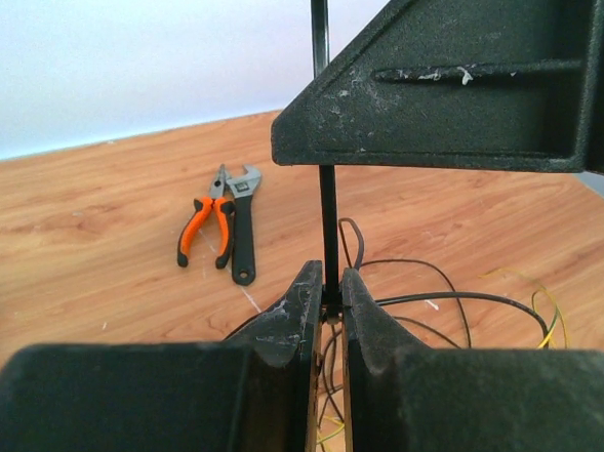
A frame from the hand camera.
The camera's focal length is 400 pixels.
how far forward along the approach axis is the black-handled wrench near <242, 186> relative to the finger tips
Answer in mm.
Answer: 282 mm
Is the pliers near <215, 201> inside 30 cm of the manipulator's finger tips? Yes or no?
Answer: No
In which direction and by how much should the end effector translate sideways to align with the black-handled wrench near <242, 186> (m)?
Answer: Left 0.120 m
